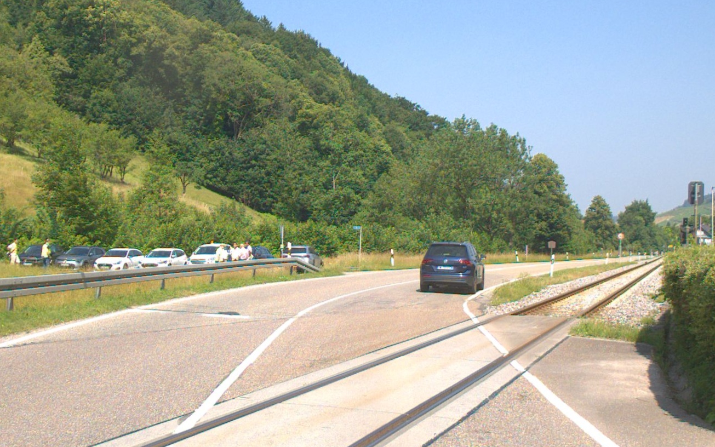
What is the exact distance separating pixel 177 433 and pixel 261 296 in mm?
15322

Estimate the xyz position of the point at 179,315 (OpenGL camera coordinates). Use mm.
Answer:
(-3247, -1604, -15996)

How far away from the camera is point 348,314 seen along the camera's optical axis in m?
17.7

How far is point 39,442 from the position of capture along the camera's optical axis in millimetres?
6293

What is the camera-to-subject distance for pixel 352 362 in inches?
429

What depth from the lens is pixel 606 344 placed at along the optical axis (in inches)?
524

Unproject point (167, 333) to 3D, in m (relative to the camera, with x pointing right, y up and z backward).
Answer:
(-2.83, -1.57, -13.07)

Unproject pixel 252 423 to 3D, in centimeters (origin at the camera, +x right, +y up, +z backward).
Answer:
(-85, -153, -706)

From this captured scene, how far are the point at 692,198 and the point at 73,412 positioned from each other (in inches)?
1358

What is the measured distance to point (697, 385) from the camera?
1102 centimetres

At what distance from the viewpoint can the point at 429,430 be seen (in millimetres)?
6927

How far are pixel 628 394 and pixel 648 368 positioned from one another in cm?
214

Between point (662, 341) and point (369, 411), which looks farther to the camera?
point (662, 341)

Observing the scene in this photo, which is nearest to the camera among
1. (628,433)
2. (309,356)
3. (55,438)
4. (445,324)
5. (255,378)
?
(55,438)

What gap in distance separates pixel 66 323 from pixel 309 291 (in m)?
11.5

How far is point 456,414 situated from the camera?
761 centimetres

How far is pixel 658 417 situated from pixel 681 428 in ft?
1.70

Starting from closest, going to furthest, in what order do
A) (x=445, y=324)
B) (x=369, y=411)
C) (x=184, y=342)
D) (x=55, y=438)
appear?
(x=55, y=438)
(x=369, y=411)
(x=184, y=342)
(x=445, y=324)

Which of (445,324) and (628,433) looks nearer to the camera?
(628,433)

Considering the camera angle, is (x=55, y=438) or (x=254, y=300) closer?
(x=55, y=438)

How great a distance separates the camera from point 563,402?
27.1 feet

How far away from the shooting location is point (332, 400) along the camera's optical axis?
321 inches

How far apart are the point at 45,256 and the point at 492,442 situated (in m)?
43.1
